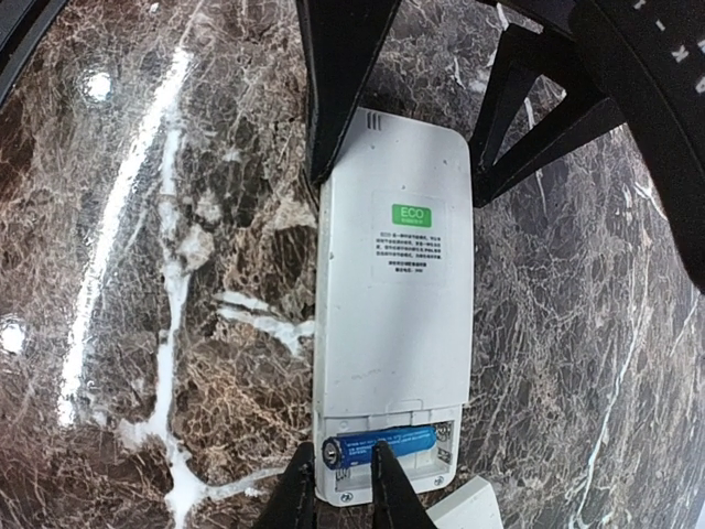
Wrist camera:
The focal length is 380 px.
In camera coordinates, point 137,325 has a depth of 10.7 cm.
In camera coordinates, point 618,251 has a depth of 19.0 cm.
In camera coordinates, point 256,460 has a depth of 11.5 cm.
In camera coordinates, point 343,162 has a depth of 11.6 cm.
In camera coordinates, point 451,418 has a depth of 12.3 cm.
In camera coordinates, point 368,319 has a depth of 11.4 cm.
